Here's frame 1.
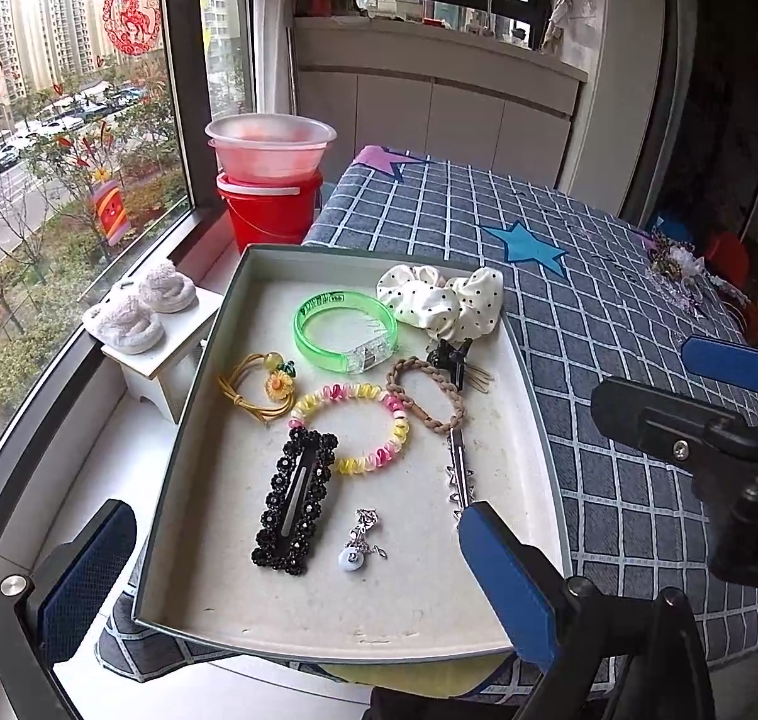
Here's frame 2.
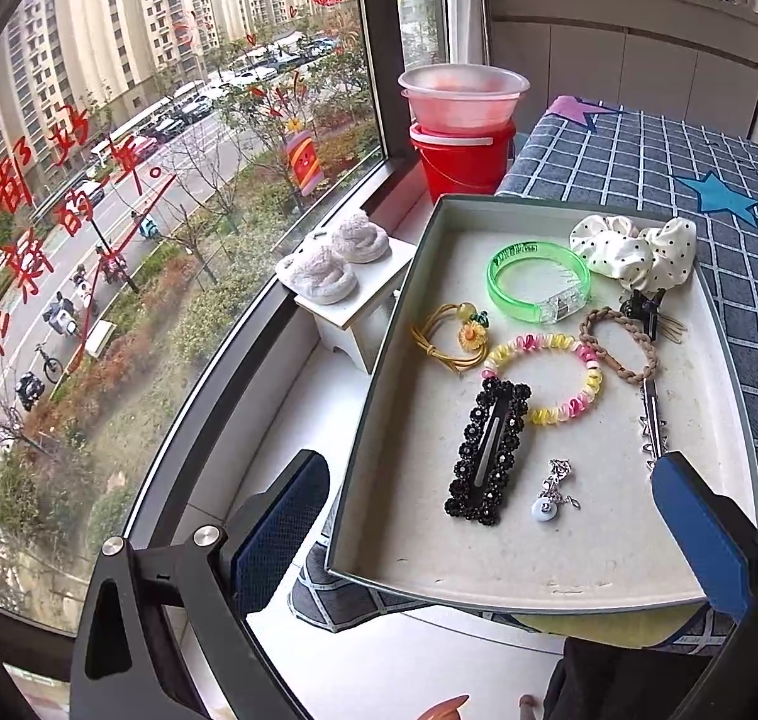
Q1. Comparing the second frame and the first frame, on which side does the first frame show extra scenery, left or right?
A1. right

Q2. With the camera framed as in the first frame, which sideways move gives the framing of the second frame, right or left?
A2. left

